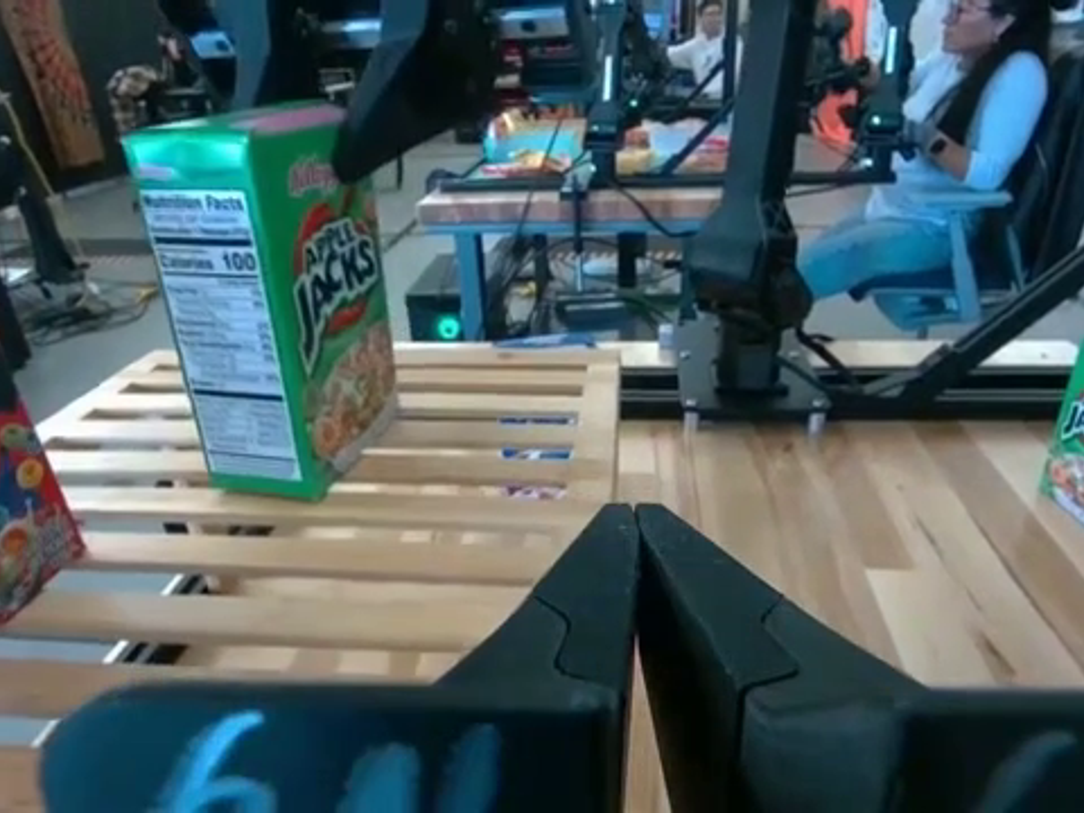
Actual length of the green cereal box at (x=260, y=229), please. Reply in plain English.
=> 12.5 cm.
